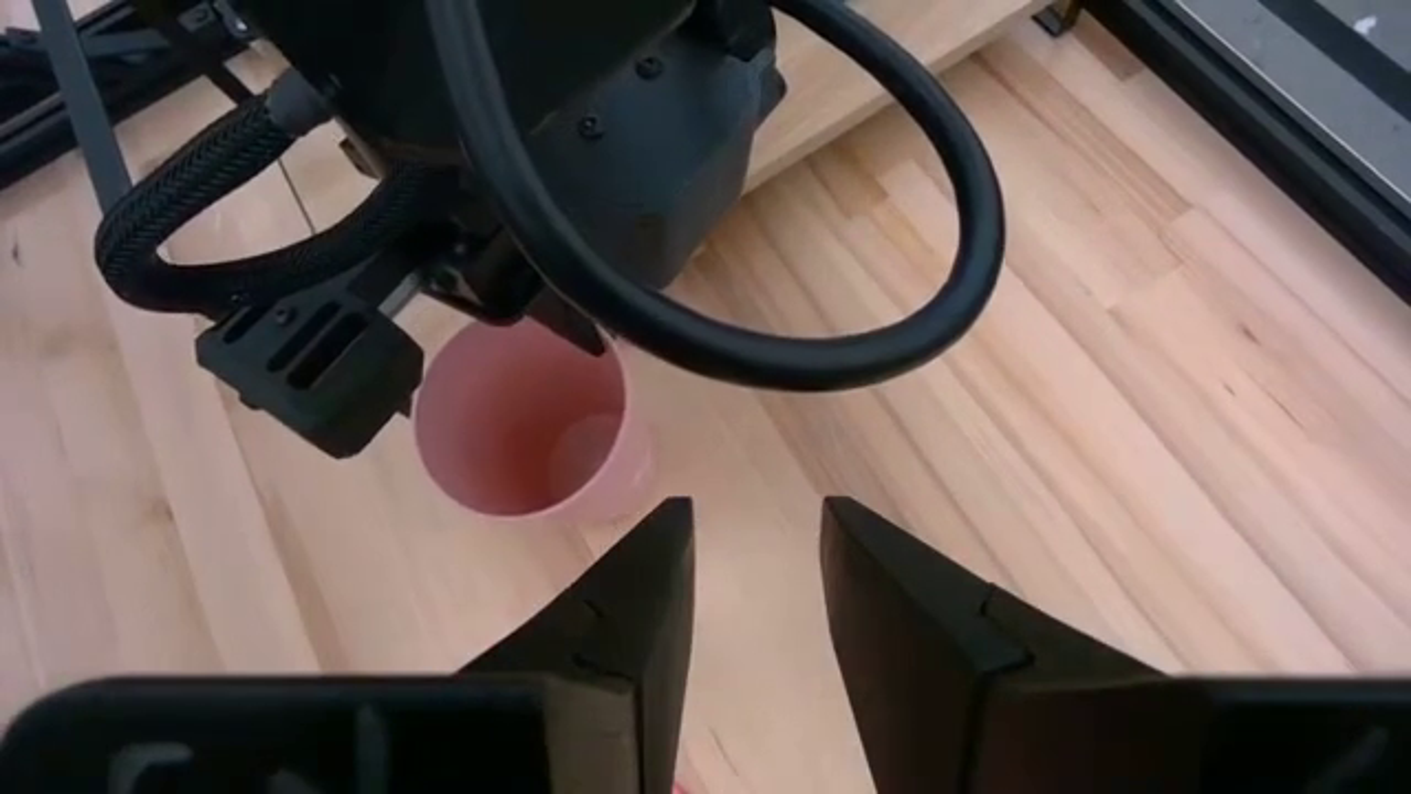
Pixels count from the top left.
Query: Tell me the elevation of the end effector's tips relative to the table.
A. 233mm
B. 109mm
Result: A
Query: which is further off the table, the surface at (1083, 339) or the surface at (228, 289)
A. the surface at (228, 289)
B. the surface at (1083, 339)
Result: A
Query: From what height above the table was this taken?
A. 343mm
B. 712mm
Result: A
